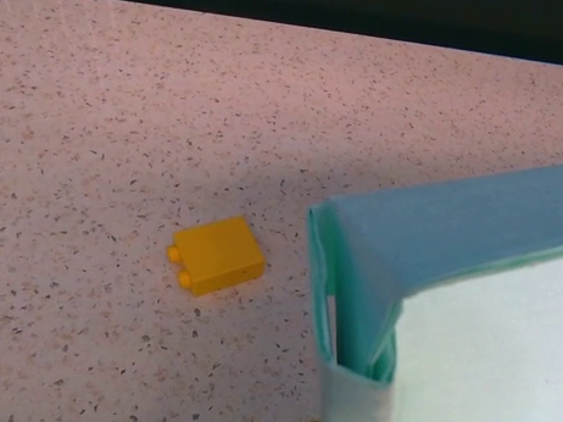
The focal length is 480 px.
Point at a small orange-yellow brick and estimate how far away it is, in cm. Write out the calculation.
Pixel: (219, 254)
Opposite edges: (183, 265), (257, 244)
Size in the image = √((257 - 183)² + (265 - 244)²) = 77 px
Real size ≈ 3.9 cm
Distance from the camera = focal length × real size / size in the image = 480 × 3.9 / 77 = 24.3 cm
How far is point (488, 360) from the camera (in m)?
0.100
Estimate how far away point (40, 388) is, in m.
0.201
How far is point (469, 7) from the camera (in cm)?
44.4
